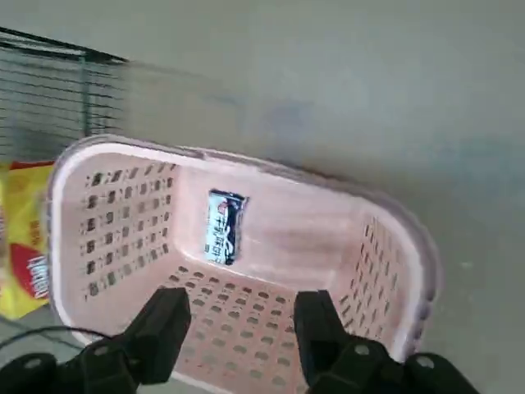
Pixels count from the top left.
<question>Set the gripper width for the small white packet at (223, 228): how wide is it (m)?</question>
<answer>around 0.040 meters</answer>
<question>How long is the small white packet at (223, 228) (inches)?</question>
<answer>around 3.5 inches</answer>
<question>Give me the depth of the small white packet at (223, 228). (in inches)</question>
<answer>around 15.1 inches</answer>
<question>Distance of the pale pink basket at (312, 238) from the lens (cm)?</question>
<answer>around 38.5 centimeters</answer>
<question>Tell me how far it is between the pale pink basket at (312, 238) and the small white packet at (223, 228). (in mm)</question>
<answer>around 108 millimeters</answer>
